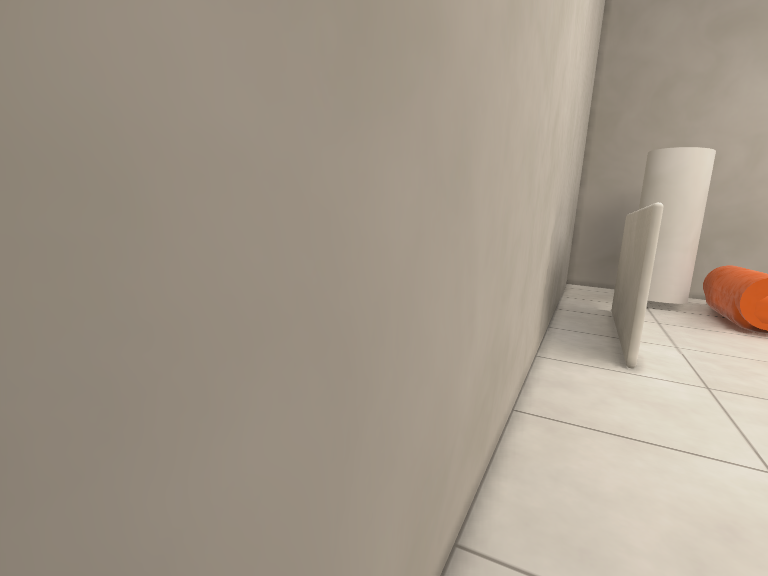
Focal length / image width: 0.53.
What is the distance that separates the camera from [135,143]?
115mm

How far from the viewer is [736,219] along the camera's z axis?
2.961m

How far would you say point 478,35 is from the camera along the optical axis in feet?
1.269

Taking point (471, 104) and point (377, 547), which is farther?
point (471, 104)

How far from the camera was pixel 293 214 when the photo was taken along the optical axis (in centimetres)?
18.0

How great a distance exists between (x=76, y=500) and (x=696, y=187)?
119.48 inches

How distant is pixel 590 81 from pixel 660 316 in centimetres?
151.6

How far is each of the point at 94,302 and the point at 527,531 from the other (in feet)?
2.279

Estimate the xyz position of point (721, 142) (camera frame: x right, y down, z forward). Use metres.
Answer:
(2.362, -1.018, 2.945)

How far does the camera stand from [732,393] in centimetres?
124.8

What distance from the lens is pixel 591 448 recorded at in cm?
88.1

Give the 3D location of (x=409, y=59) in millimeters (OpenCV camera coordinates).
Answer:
(16, -143, 263)

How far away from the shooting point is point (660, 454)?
875 millimetres

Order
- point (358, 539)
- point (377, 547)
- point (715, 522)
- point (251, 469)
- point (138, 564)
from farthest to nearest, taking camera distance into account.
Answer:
point (715, 522) → point (377, 547) → point (358, 539) → point (251, 469) → point (138, 564)

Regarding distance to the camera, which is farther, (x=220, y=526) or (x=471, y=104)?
(x=471, y=104)

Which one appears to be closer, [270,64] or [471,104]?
[270,64]

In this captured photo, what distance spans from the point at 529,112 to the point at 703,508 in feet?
2.384

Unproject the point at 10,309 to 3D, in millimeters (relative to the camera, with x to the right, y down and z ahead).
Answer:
(-84, 5, 95)

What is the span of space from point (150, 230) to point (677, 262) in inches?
117.14

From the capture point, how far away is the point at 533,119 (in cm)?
74.9

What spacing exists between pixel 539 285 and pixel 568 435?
0.491 metres

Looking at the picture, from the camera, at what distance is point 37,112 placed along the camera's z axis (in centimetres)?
9.4

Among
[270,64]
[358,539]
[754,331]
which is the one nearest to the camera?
[270,64]
